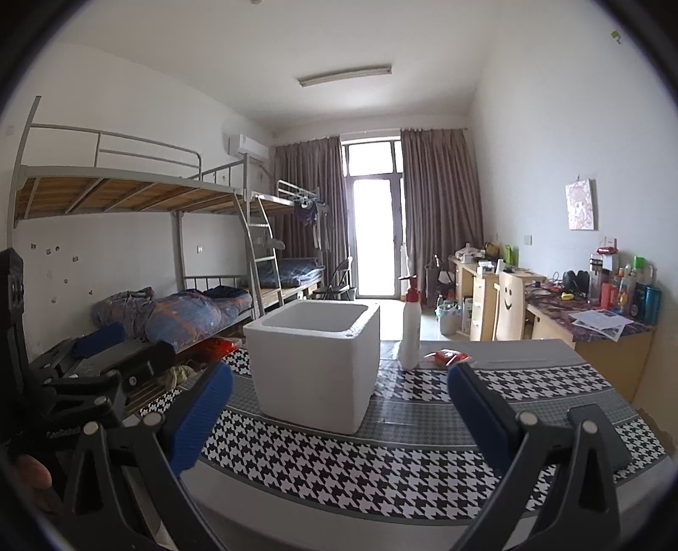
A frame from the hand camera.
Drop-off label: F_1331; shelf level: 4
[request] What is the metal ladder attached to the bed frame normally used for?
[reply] Climbing to the top bunk
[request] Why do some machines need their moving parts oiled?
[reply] Oil reduces friction and wear between parts that rub together.
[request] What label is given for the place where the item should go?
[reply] F_1331
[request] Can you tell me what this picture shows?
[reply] It shows a dorm-like room with bunk beds on the left, cluttered desks on the right, and a white box and a bottle on a houndstooth-covered table in front of a gripper.
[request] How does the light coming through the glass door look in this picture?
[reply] It is very bright and washed out, so nothing outside can be made out.
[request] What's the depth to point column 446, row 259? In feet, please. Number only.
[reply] 11.7
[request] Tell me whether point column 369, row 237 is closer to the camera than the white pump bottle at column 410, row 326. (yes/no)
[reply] no
